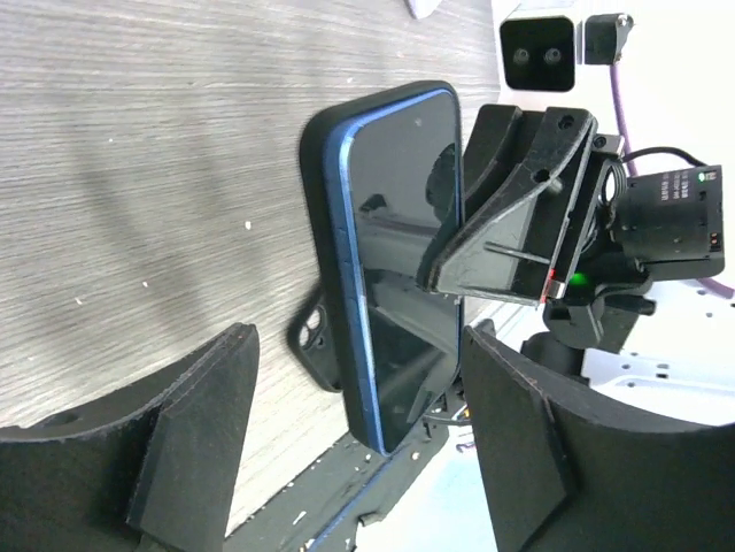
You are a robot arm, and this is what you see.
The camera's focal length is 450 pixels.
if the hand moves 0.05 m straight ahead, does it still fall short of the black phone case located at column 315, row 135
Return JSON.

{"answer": false}

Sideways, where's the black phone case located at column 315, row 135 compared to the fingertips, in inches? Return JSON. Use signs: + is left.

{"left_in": 0.5}

